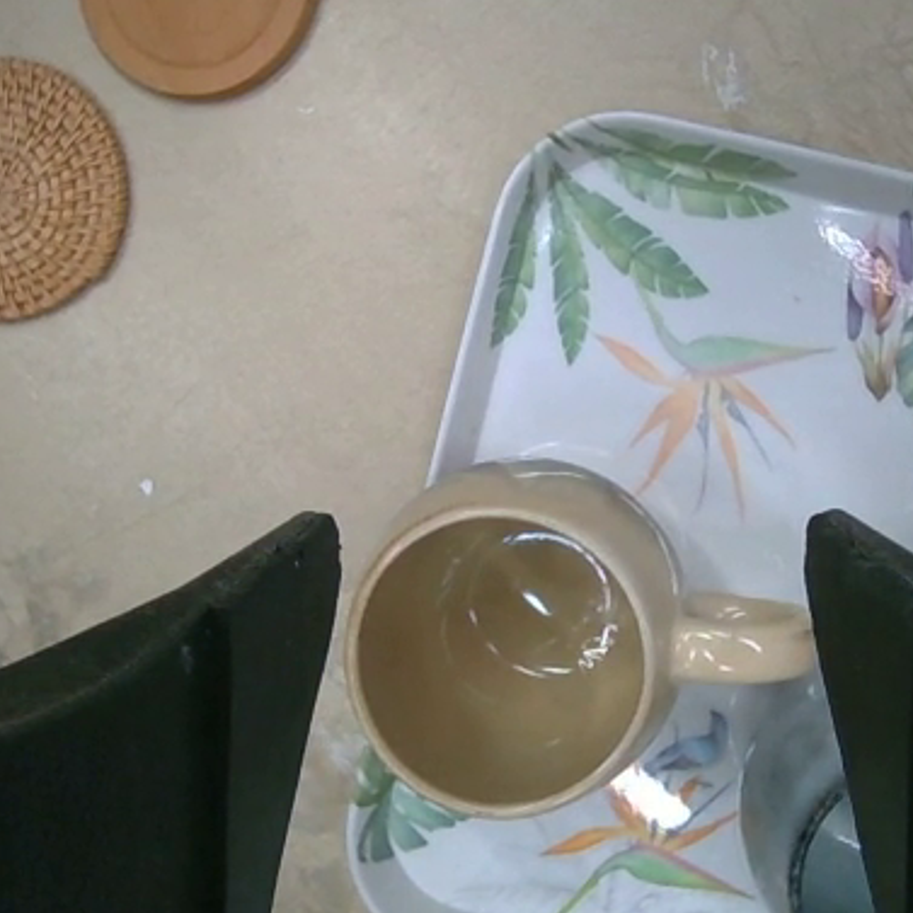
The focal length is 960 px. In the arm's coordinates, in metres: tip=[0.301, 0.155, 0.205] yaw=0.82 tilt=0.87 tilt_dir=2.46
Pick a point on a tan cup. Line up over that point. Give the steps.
Tan cup: at (526, 633)
Where the gripper would land: (622, 458)
Error right in the image ~ -0.033 m
Error up in the image ~ -0.061 m
Image right, in the arm's axes = (cos(yaw), sin(yaw)) = (cos(0.82), sin(0.82)) = (0.682, 0.731)
Image up, in the arm's axes = (-sin(yaw), cos(yaw)) = (-0.731, 0.682)
Move = error right * image right + error up * image up = -0.033 * (0.682, 0.731) + (-0.061) * (-0.731, 0.682) = (0.022, -0.066) m
Target = tip + move = (0.301, 0.155) + (0.022, -0.066) = (0.323, 0.089) m
Distance to move = sqrt(0.022**2 + (-0.066)**2) = 0.070 m
Lined up already (within 0.02 m)? 0.070 >= 0.02, so no
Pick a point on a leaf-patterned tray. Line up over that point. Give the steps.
Leaf-patterned tray: at (764, 330)
Where the gripper would land: (622, 458)
Error right in the image ~ 0.049 m
Error up in the image ~ 0.044 m
Image right, in the arm's axes = (cos(yaw), sin(yaw)) = (cos(0.82), sin(0.82)) = (0.682, 0.731)
Image up, in the arm's axes = (-sin(yaw), cos(yaw)) = (-0.731, 0.682)
Move = error right * image right + error up * image up = 0.049 * (0.682, 0.731) + 0.044 * (-0.731, 0.682) = (0.001, 0.066) m
Target = tip + move = (0.301, 0.155) + (0.001, 0.066) = (0.302, 0.221) m
Distance to move = sqrt(0.001**2 + 0.066**2) = 0.066 m
Lined up already (within 0.02 m)? 0.066 >= 0.02, so no
